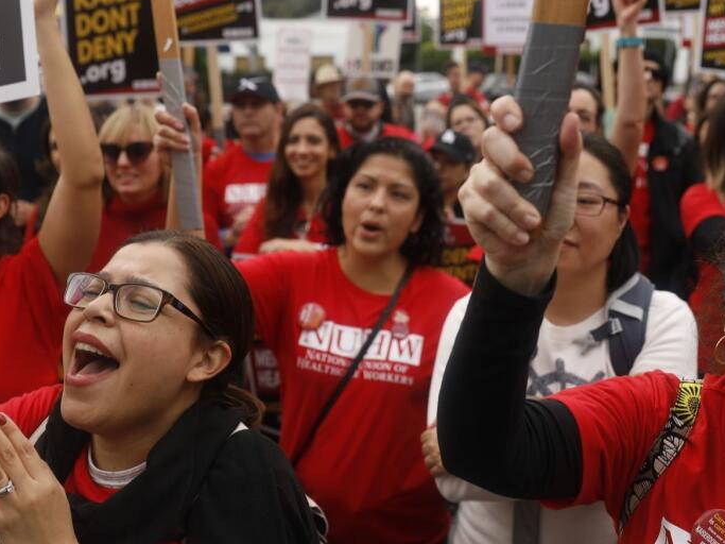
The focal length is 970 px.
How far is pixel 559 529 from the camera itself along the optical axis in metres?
2.51

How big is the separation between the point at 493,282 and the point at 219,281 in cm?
89

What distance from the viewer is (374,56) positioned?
34.5 ft

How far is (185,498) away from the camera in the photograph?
1876 millimetres

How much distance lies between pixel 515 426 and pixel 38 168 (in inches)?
146

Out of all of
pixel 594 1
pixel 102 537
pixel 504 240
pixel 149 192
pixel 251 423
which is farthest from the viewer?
pixel 594 1

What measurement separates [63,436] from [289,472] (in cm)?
51

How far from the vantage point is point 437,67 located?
48897 mm

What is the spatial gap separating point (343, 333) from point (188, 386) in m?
1.11

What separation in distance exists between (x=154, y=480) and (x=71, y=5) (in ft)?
11.3

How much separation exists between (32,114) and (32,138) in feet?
0.57

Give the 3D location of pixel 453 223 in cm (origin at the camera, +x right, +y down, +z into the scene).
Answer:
(42, -22, 448)

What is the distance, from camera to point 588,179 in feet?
9.17

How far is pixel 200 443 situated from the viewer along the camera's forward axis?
77.5 inches

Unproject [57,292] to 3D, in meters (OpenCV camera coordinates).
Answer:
(-0.93, 0.06, 2.97)

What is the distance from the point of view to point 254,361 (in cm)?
391

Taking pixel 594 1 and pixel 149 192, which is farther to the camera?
pixel 594 1

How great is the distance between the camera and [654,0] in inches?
268

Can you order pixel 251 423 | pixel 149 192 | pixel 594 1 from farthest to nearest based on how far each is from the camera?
1. pixel 594 1
2. pixel 149 192
3. pixel 251 423

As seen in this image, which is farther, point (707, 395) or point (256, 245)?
point (256, 245)

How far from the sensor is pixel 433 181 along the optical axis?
11.7 feet

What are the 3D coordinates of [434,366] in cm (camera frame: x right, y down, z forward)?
(23, 30, 307)

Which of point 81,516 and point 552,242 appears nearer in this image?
point 552,242
